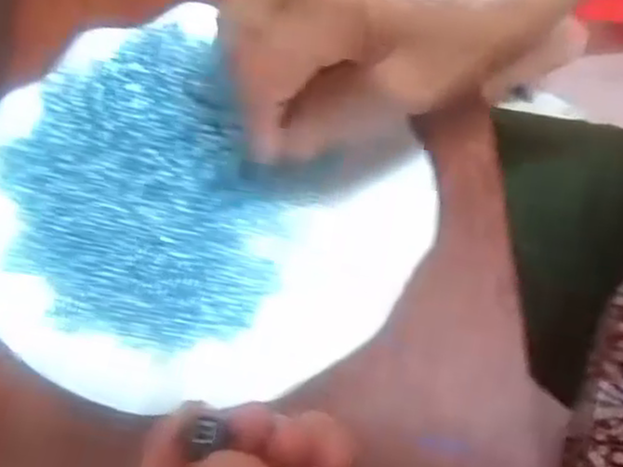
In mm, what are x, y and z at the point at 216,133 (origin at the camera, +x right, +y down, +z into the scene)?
(-40, -42, 308)

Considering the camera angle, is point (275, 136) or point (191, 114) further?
point (191, 114)

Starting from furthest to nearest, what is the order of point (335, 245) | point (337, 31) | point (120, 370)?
point (335, 245), point (120, 370), point (337, 31)

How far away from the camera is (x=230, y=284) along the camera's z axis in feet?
0.968

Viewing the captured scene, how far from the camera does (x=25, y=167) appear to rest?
11.77 inches

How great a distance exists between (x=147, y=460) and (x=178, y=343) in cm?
5.9

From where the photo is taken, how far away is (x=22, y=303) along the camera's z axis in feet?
0.927

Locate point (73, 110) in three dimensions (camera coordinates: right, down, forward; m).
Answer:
(-0.101, -0.052, 0.308)

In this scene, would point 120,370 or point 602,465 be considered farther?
point 602,465

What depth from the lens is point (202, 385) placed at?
269 millimetres

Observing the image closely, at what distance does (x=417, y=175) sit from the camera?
0.299m

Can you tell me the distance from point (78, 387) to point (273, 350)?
7.3 centimetres

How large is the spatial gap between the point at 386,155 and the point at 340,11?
0.085 metres

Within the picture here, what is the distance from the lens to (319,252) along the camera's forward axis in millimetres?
301

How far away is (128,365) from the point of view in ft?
0.892

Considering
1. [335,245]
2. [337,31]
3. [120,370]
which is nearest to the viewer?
[337,31]

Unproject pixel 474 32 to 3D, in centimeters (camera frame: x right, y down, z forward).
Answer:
(5.1, -6.3, 23.2)

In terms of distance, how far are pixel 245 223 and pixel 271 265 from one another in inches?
0.87

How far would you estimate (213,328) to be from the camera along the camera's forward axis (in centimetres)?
28.4

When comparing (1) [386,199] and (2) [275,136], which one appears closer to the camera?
(2) [275,136]

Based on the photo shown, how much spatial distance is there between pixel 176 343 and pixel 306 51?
121 millimetres

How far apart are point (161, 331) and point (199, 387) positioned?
0.092 ft

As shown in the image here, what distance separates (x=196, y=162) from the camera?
30.6 centimetres
